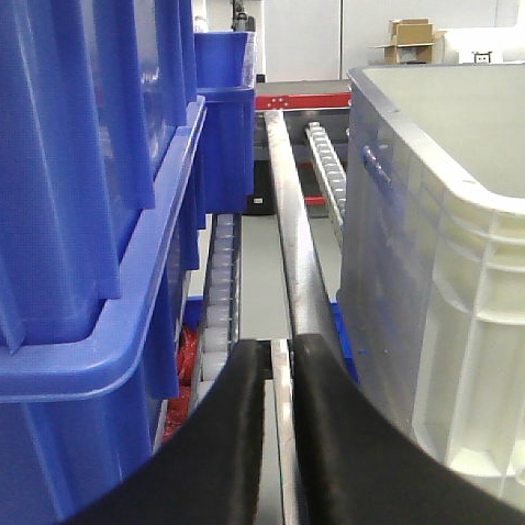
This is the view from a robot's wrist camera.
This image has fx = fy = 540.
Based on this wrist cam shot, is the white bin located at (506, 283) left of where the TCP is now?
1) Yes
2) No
2
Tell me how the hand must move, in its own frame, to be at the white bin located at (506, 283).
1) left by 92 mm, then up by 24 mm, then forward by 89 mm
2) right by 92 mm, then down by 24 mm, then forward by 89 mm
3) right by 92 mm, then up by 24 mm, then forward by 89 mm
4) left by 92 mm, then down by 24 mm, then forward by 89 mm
2
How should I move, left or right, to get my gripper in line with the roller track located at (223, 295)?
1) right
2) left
2
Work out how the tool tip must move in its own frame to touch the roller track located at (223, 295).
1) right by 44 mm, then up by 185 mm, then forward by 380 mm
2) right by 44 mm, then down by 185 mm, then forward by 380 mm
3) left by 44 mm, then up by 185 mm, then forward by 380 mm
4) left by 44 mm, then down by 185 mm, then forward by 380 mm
4
